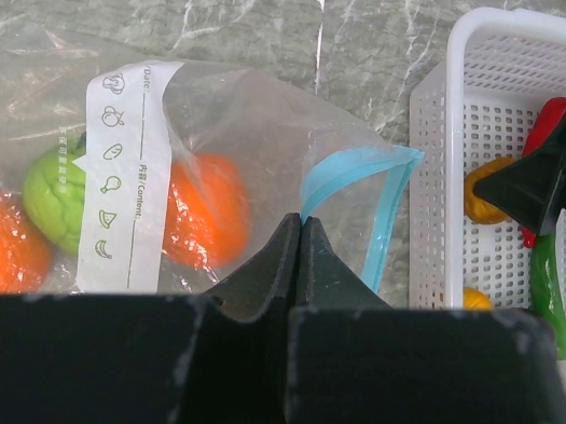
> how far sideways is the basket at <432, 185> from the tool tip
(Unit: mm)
Right 91 millimeters.
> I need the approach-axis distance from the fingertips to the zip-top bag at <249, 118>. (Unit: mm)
161 millimeters.
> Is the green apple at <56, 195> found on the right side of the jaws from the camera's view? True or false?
False.
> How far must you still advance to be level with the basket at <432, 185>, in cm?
12.5 centimeters.
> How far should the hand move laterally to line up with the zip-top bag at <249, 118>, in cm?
Left 5.2 centimeters.
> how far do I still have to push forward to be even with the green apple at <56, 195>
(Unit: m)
0.053 meters.
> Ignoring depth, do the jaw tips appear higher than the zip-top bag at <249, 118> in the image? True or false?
False.
